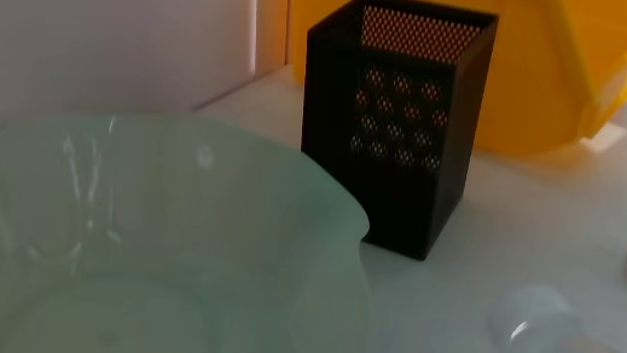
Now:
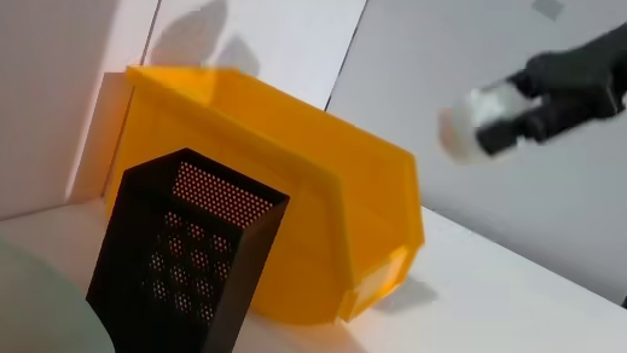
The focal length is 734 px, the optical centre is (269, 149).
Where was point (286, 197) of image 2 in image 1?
[495, 17]
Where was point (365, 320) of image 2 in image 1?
[607, 132]
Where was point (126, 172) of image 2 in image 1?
[309, 31]
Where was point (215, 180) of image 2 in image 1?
[407, 18]
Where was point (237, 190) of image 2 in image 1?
[434, 22]
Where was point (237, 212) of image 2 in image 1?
[439, 46]
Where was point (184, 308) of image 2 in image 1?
[406, 161]
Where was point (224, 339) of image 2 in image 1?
[455, 184]
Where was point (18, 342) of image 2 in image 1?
[249, 227]
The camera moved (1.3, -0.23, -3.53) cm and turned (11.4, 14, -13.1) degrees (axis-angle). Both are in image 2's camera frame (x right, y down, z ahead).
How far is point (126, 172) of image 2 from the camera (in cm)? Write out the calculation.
In image 1: (309, 31)
Lens distortion: small
Corrected for the turn = (309, 31) rotated by (-11.4, -14, 13.1) degrees = (139, 168)
Parallax in x = 139 - 126 = 13 px
Pixels from centre = 139 - 269 = -130 px
Depth = (focal length · move right - pixels from centre · move ahead) / parallax = (734 · 1.3 - (-130) · (-3.53)) / 13 = (954.2 - 458.9) / 13 = 495.3 / 13 = 38.1 cm
